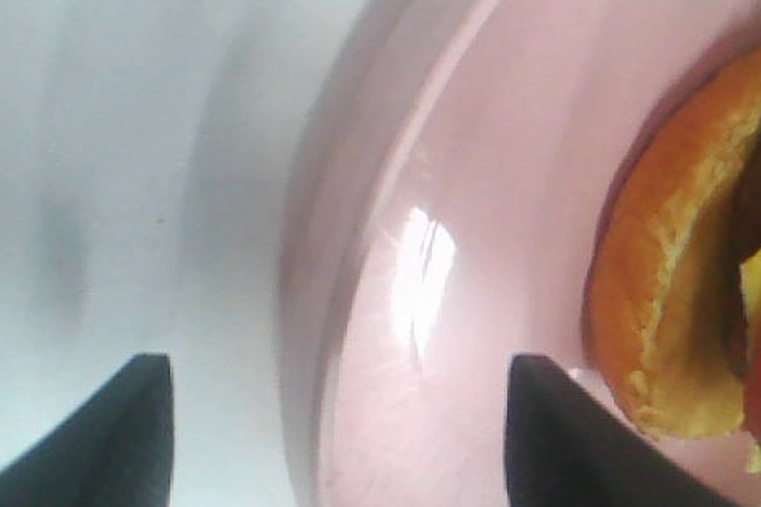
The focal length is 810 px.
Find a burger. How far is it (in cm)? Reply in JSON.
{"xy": [727, 316], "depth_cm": 18.9}
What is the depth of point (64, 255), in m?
0.132
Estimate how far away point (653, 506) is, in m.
0.079
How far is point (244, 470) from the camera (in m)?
0.170
